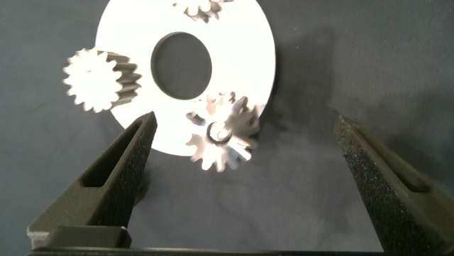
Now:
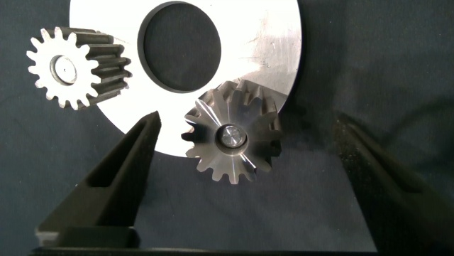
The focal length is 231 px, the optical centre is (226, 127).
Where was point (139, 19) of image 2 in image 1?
[153, 44]
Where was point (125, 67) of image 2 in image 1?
[137, 81]
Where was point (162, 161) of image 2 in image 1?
[163, 159]
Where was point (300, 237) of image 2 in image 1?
[282, 230]
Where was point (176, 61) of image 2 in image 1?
[179, 76]
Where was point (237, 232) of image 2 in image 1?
[228, 226]
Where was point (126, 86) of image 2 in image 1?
[136, 96]
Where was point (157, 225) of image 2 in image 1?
[157, 219]
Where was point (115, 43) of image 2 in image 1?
[130, 62]
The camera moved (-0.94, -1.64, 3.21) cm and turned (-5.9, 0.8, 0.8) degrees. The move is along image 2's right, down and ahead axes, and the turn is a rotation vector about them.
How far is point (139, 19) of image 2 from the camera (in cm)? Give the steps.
Same point in image 1: (153, 44)
Lens distortion: small
Corrected for the turn = (153, 44) rotated by (5.9, -0.8, -0.8) degrees = (145, 17)
Disparity in x = 145 - 139 = 6 px, too small to triangulate
Depth by eye ≈ 13.0 cm
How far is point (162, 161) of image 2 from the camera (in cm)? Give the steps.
Same point in image 1: (163, 159)
Lens distortion: small
Corrected for the turn = (163, 159) rotated by (5.9, -0.8, -0.8) degrees = (160, 136)
Disparity in y = 136 - 161 = -25 px
Pixels from centre = 136 - 127 = 9 px
Depth = (focal length * move down - pixels from centre * move ahead) / disparity = (231 * (-1.64) - 9 * 3.21) / (-25) = (-378.84 - 28.89) / (-25) = -407.73 / (-25) = 16.3 cm
